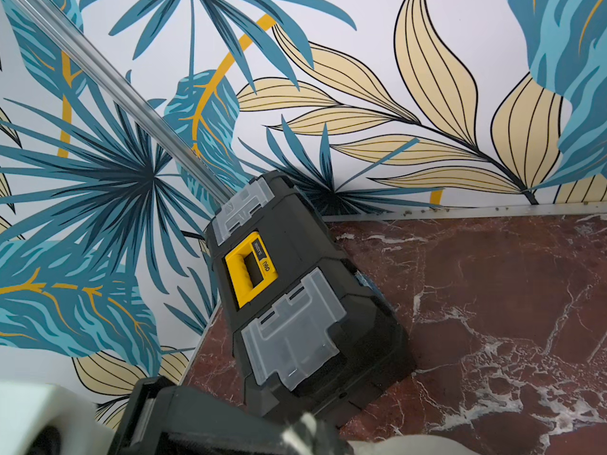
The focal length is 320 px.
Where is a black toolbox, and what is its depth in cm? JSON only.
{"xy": [318, 335], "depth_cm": 36.2}
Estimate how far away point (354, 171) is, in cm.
61.5
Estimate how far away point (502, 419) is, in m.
0.388
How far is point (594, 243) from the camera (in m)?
0.435
